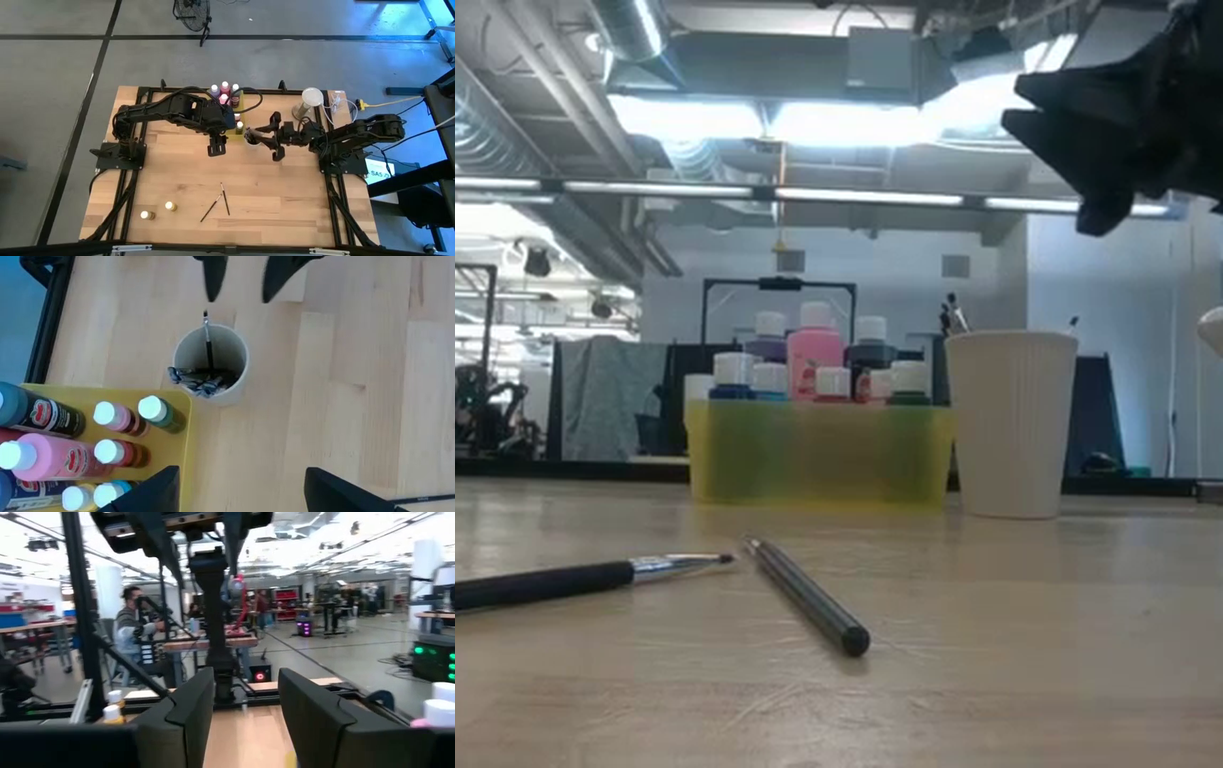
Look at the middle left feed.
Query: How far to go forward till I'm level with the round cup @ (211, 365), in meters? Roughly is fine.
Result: 0.28 m.
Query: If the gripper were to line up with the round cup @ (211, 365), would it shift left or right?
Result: Left.
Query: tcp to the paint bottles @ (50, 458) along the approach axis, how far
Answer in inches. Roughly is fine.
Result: 7 in.
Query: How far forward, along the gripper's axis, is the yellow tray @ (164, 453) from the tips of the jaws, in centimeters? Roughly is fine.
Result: 30 cm.
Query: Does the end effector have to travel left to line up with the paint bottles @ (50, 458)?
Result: Yes.
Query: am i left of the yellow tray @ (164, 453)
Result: No.
